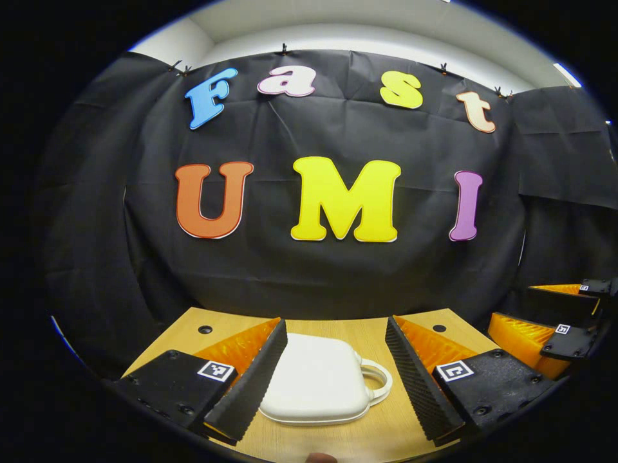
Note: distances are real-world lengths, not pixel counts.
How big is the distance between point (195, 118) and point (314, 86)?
0.49m

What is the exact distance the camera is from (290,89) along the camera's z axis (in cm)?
57.4

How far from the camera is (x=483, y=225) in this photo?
0.58 m

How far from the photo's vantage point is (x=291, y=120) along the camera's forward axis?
1.948ft

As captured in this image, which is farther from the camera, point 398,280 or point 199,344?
point 398,280

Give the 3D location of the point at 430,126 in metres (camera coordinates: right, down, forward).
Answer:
(0.430, -0.453, 0.560)

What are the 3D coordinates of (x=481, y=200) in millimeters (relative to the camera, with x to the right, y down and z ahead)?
(657, -141, 569)

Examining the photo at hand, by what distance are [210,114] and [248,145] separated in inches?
10.36

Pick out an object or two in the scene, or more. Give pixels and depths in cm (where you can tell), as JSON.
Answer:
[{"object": "wooden table", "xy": [374, 331], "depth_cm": 58.8}, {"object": "black cloth wall", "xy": [343, 270], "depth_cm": 63.7}, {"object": "small white suitcase", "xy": [317, 379]}]

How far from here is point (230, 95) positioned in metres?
0.59

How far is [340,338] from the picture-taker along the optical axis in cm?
56.3

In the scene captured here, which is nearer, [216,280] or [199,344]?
[199,344]

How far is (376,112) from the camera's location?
0.57 meters

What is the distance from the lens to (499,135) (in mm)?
483

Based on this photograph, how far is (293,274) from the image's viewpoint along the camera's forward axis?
0.65 meters

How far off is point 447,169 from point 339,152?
393 mm

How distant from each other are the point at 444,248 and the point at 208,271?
856mm
